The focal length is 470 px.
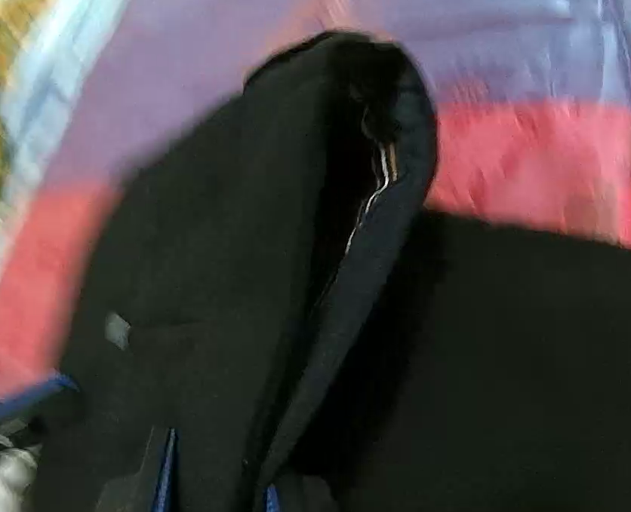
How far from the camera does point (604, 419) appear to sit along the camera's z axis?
0.394ft

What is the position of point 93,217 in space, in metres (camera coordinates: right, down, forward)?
(-0.197, -0.039, 0.386)

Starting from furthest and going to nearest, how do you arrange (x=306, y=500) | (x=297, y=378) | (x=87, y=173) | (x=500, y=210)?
(x=87, y=173) → (x=500, y=210) → (x=297, y=378) → (x=306, y=500)

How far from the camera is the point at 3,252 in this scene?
0.504 metres

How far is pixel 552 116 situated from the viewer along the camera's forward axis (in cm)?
18.9

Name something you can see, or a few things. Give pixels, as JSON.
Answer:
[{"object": "pants", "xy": [220, 283]}]

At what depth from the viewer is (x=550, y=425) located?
0.128 m

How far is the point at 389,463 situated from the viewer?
5.72 inches

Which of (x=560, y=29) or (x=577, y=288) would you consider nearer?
(x=577, y=288)

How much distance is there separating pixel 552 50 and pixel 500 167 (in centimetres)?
7.7

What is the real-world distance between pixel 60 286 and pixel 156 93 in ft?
0.679

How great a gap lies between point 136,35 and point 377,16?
38.4 cm

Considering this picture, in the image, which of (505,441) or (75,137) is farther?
(75,137)

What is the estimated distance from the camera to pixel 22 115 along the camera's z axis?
65.7 centimetres

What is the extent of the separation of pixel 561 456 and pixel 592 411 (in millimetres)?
17

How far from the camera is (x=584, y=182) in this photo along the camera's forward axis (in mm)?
170

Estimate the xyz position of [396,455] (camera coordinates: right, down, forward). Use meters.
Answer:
(0.030, 0.065, 0.146)

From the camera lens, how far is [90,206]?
39.6cm
